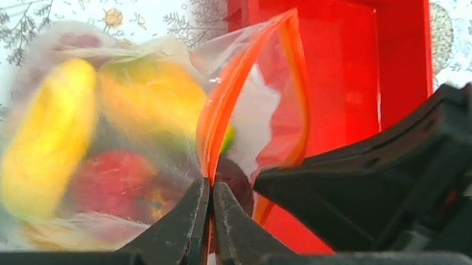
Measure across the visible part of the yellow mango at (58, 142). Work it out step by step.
Real size ~ 5.6 cm
Opposite edges: (20, 123), (83, 155)
Size in the image = sqrt((83 - 20)**2 + (155 - 123)**2) = 71 px
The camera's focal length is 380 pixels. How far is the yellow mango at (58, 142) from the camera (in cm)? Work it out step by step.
Distance from the camera = focal length * real size / size in the image = 380 * 5.6 / 71 = 30.0 cm
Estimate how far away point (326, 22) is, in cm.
51.9
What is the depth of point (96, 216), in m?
0.306
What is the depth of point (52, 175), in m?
0.297
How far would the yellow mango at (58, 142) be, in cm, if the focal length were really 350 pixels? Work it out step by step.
Distance from the camera = focal length * real size / size in the image = 350 * 5.6 / 71 = 27.6 cm
